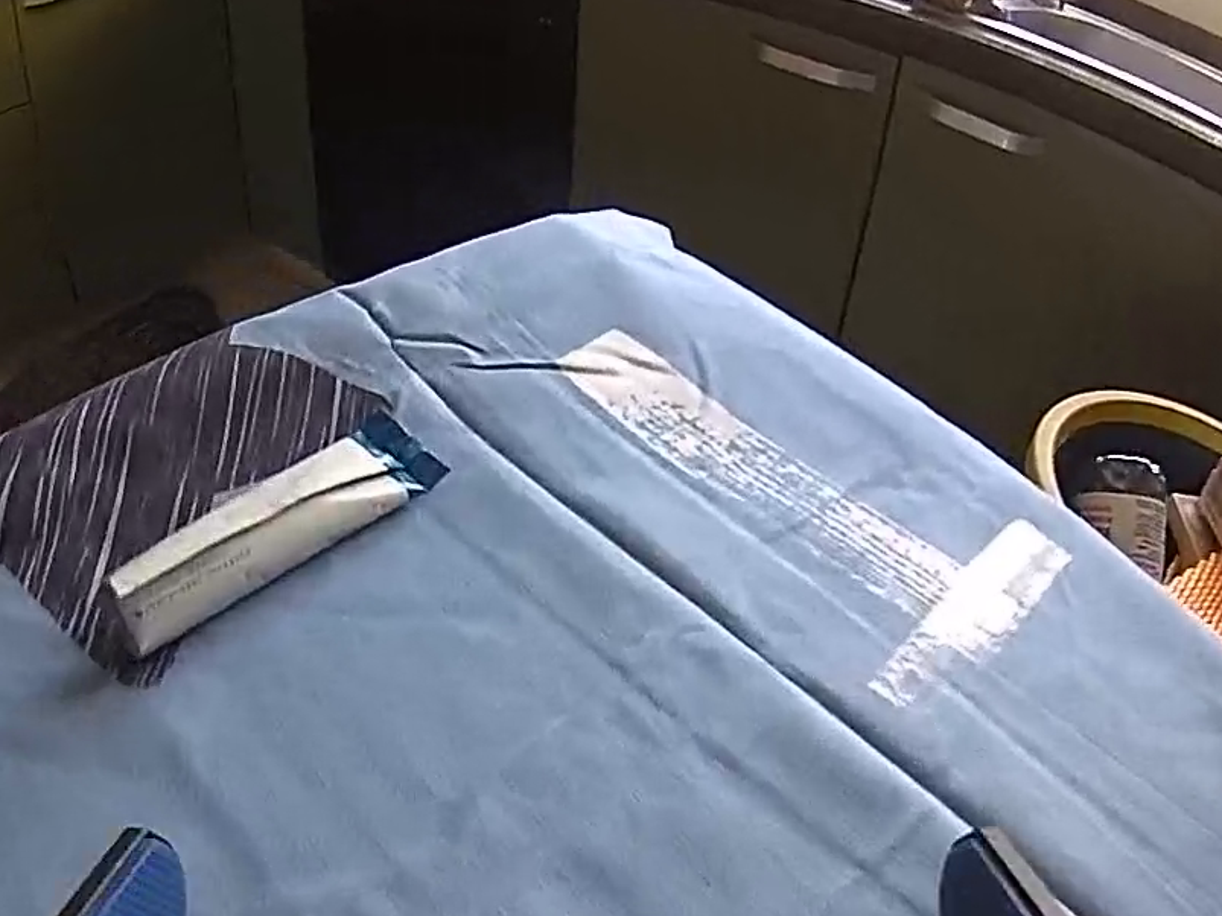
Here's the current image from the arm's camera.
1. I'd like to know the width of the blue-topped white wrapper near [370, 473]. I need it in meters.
0.030
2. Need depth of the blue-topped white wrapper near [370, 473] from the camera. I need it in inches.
12.5
